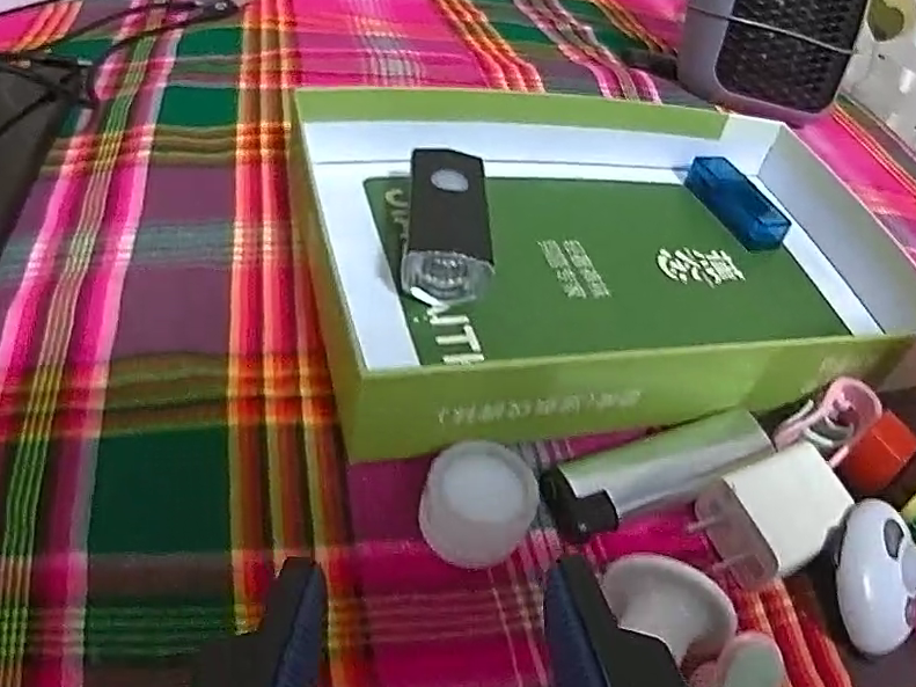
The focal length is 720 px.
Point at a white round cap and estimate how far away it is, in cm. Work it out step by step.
Pixel: (478, 504)
Edges: (461, 567), (497, 442)
Span in pixels = √((497 - 461)² + (567 - 442)²) = 130 px
Physical span ≈ 3.2 cm
Distance from the camera = focal length × physical span / span in pixels = 720 × 3.2 / 130 = 17.7 cm
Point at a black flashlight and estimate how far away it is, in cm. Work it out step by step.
Pixel: (449, 226)
Edges: (408, 224), (490, 234)
Span in pixels = √((490 - 408)² + (234 - 224)²) = 83 px
Physical span ≈ 2.6 cm
Distance from the camera = focal length × physical span / span in pixels = 720 × 2.6 / 83 = 22.6 cm
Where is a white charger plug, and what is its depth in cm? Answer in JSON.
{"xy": [774, 510], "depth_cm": 17.3}
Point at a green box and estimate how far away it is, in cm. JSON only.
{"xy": [606, 406], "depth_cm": 19.3}
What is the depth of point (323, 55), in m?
0.340
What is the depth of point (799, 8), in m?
0.327
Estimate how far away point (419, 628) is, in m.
0.160
